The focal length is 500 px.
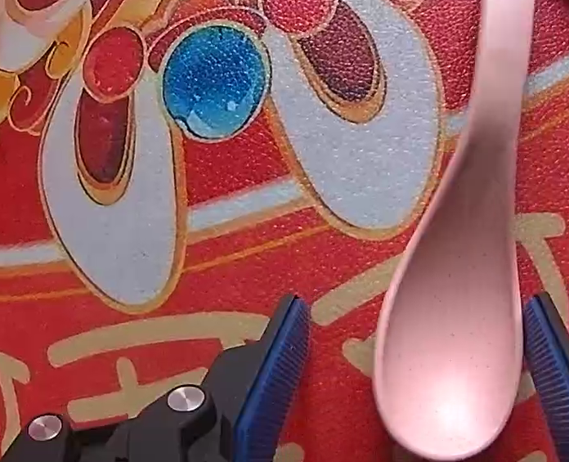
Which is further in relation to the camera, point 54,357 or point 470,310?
point 54,357

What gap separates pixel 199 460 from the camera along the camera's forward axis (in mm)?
78

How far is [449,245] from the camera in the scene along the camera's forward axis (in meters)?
0.12

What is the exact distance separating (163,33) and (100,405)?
116 mm

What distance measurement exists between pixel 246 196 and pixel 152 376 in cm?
5.8

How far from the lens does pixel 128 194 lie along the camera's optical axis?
0.481ft

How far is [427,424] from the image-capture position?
11.4cm

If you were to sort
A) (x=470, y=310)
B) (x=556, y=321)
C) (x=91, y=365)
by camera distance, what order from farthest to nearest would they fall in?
(x=91, y=365) → (x=470, y=310) → (x=556, y=321)

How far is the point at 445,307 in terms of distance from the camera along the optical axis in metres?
0.12

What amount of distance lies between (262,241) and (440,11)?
88 millimetres

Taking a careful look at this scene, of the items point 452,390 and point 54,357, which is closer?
point 452,390

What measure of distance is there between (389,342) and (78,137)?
11.3 cm

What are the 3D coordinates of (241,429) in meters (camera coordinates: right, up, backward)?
(-0.009, -0.034, -0.083)

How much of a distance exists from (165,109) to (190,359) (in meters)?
0.07

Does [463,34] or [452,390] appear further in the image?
[463,34]

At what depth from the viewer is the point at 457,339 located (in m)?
0.12

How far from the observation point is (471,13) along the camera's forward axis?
13.9 cm

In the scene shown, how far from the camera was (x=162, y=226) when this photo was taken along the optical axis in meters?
0.14

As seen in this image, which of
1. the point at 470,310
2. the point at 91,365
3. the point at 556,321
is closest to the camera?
the point at 556,321

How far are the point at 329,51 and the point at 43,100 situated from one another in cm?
10.0

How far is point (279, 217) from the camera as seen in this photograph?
0.14 meters

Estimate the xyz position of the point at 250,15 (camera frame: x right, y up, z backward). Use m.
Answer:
(-0.013, 0.067, -0.150)

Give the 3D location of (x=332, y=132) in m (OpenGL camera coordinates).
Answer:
(0.013, 0.027, -0.140)
